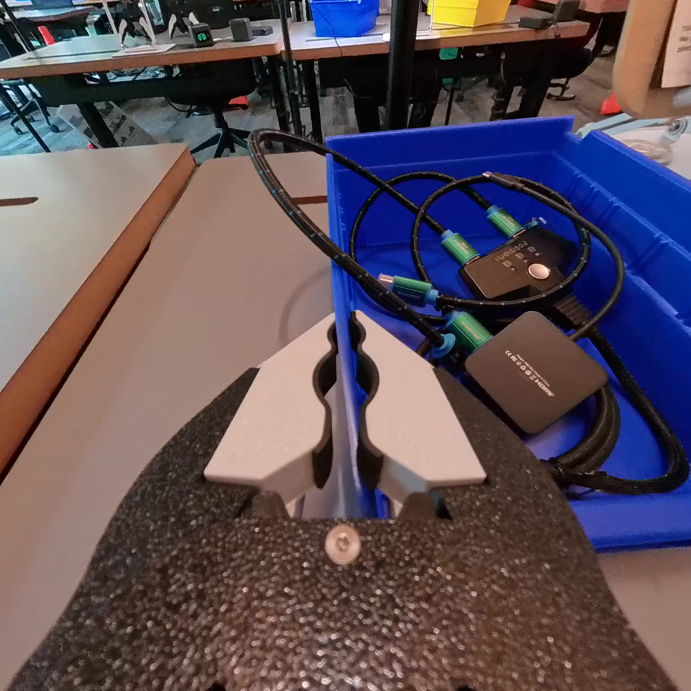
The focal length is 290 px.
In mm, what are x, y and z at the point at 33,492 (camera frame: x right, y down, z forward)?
(-196, 93, 182)

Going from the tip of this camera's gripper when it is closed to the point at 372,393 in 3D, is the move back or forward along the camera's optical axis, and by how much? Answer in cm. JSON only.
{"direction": "back", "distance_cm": 6.3}

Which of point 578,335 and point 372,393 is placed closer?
point 372,393

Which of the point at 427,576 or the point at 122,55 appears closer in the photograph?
the point at 427,576

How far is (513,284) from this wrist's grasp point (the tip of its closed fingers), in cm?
13.4

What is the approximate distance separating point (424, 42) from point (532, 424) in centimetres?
155.2

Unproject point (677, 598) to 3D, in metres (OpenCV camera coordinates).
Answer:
(0.160, 0.122, 0.139)

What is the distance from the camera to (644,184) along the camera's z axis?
0.626 ft

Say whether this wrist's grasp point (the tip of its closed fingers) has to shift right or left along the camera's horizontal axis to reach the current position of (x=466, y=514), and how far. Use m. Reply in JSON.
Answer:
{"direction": "right", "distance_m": 0.024}

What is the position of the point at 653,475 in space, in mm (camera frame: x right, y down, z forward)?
(179, 76, 169)

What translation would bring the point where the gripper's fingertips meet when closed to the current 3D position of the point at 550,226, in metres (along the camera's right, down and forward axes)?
(0.187, -0.094, 0.112)

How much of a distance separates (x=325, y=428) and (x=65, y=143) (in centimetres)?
412.1

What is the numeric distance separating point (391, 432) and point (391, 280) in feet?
0.501

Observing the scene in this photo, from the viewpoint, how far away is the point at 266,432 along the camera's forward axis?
0.075m

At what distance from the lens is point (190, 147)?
2.483 metres

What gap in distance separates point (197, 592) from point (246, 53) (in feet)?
5.414

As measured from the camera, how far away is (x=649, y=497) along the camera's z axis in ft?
0.376

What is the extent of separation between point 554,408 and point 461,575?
0.155 meters

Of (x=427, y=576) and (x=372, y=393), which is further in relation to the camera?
(x=372, y=393)

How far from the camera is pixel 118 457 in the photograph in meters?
0.193

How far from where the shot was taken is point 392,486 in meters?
0.070

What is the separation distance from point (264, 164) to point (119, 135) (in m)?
2.606

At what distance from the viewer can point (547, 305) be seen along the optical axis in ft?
0.657

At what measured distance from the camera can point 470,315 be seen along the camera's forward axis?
200 mm

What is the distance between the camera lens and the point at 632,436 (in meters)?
0.182

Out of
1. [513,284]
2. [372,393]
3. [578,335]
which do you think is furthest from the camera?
[513,284]

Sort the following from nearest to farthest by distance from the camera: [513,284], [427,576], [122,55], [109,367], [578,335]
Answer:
[427,576], [578,335], [513,284], [109,367], [122,55]
